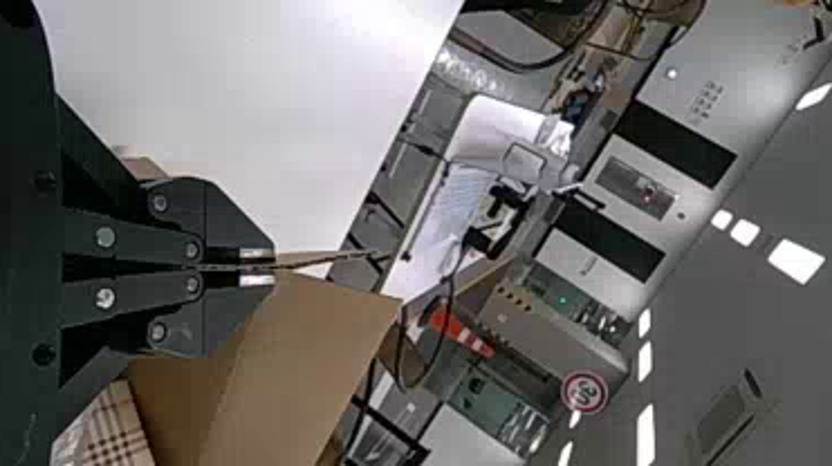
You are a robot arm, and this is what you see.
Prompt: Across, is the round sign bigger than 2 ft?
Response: no

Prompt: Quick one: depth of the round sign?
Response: Roughly 16.1 ft from the viewpoint.

